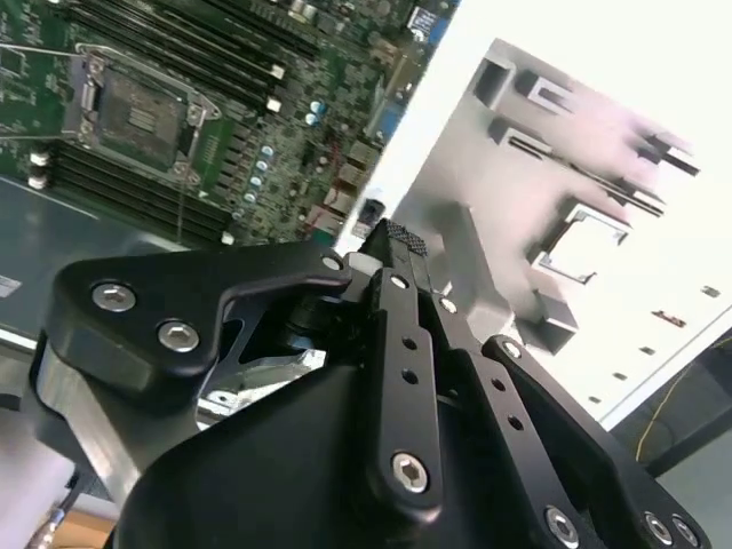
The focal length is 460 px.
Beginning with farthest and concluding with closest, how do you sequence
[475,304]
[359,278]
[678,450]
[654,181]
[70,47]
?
[678,450] → [654,181] → [70,47] → [475,304] → [359,278]

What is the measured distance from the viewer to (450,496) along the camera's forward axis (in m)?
0.072

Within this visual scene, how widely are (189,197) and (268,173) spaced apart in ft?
0.227

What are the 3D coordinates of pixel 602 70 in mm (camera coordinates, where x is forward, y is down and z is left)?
(314, -141, -167)

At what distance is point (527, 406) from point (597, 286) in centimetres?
34.3

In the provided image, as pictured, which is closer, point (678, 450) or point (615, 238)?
point (615, 238)

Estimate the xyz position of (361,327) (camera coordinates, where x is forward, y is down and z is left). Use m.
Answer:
(0.110, 0.014, 0.001)

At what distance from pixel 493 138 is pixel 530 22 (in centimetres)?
7.8

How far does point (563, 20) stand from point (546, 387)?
0.932ft

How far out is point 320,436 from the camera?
0.074 meters

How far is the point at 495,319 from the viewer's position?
25.6 centimetres

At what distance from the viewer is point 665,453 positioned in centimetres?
173.4

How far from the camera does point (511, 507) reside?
0.228 ft

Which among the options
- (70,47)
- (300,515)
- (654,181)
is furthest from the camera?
(654,181)

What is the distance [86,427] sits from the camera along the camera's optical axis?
7.1cm

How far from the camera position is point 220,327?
80mm

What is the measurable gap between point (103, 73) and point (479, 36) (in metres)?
0.274

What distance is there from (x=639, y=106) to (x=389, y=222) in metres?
0.267

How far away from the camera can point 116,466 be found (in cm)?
6.6

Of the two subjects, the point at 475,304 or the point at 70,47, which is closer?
the point at 475,304

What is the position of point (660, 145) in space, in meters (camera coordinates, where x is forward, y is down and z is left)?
(0.324, -0.091, -0.214)

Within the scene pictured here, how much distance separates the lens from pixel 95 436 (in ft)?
0.228

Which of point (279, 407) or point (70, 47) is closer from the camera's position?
point (279, 407)
